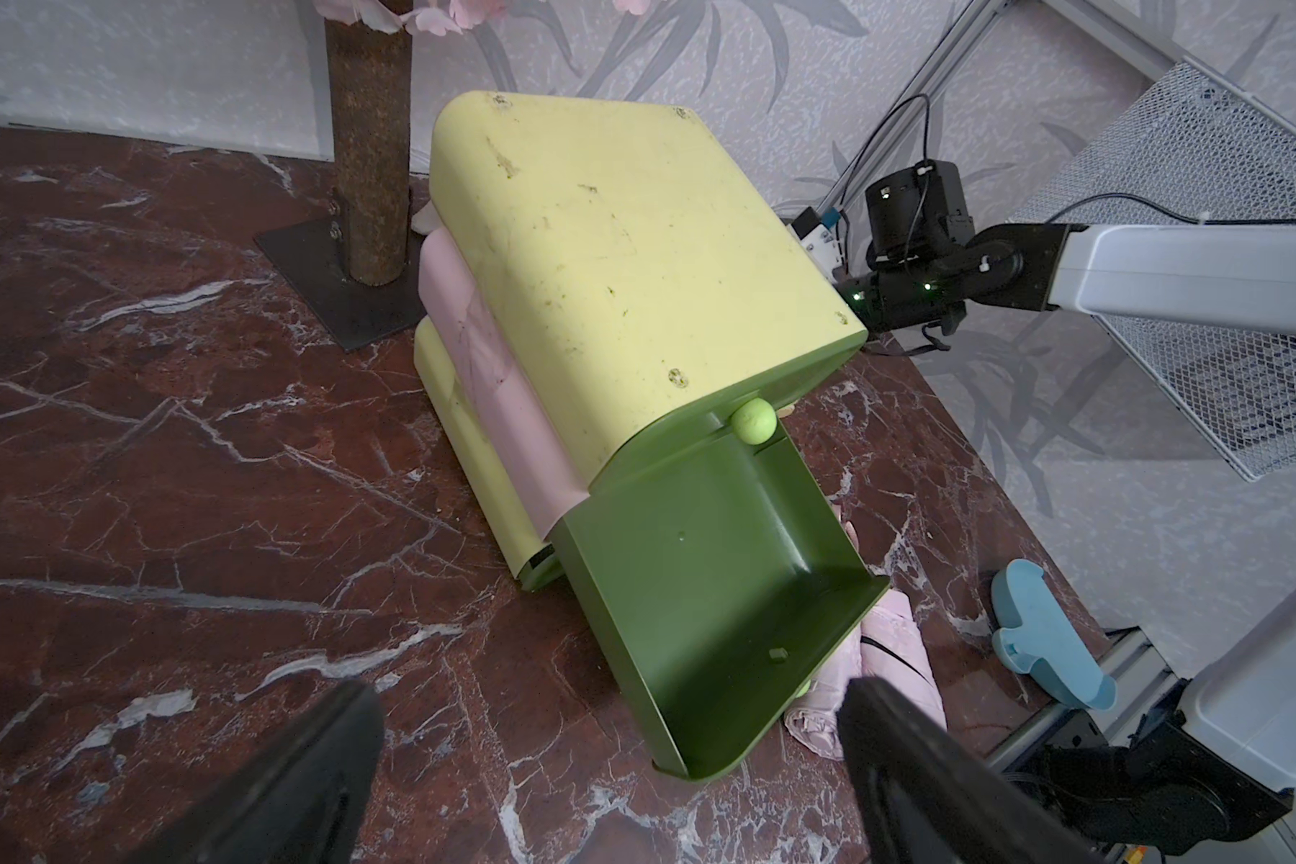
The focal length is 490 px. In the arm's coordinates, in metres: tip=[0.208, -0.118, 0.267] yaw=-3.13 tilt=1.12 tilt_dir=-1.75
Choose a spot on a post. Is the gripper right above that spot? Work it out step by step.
Post: at (369, 150)
Going straight down, the gripper lands at: (455, 767)
Error right in the image ≈ -0.135 m
Error up in the image ≈ 0.342 m
Image right, in the arm's axes = (cos(yaw), sin(yaw)) = (cos(-3.13), sin(-3.13)) = (-1.000, -0.012)
Image up, in the arm's axes = (-sin(yaw), cos(yaw)) = (0.012, -1.000)
Move = error right * image right + error up * image up = -0.135 * (-1.000, -0.012) + 0.342 * (0.012, -1.000) = (0.139, -0.340) m
New position = tip + move = (0.208, -0.118) + (0.139, -0.340) = (0.347, -0.458) m
Length of the move = sqrt(0.139^2 + (-0.340)^2) = 0.367 m
Lined up (within 0.02 m)? 0.367 >= 0.02, so no
